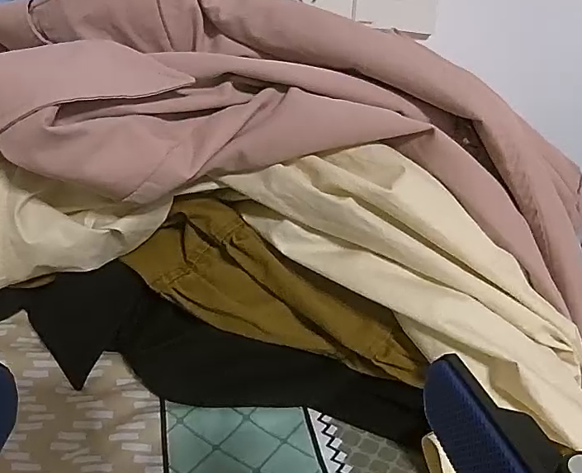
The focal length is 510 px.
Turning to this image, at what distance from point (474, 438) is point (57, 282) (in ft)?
0.87

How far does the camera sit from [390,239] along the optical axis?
0.24 meters

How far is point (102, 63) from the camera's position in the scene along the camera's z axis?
237 mm

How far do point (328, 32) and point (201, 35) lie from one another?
8.1 centimetres

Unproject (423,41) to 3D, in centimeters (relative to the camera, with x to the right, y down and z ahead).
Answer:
(12.4, -17.4, 42.7)

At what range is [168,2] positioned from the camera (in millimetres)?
289

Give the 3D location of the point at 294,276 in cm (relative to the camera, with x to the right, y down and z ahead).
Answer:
(0.2, 2.1, 26.3)

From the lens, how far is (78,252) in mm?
255

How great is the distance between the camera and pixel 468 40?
1.440 feet

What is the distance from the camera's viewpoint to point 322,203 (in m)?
0.25

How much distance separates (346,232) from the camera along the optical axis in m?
0.25

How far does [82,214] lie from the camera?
0.26 meters

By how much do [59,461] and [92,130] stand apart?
0.523 feet

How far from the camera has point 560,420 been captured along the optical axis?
216mm

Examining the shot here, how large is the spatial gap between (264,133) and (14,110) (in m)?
0.13

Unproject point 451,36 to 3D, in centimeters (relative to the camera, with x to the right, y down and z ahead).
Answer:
(15.4, -18.3, 43.2)

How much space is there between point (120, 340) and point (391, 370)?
147 millimetres

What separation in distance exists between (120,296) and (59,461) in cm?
10.4
